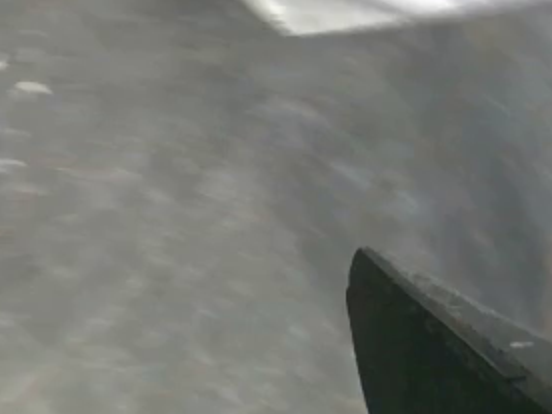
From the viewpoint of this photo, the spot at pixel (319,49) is 53.4 cm away.
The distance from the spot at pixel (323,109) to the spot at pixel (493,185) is 13.5 cm.
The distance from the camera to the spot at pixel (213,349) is 43.8 cm.
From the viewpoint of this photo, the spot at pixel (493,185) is 58.9 cm away.
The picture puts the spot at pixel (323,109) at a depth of 52.3 cm.
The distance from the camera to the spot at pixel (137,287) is 42.2 cm.
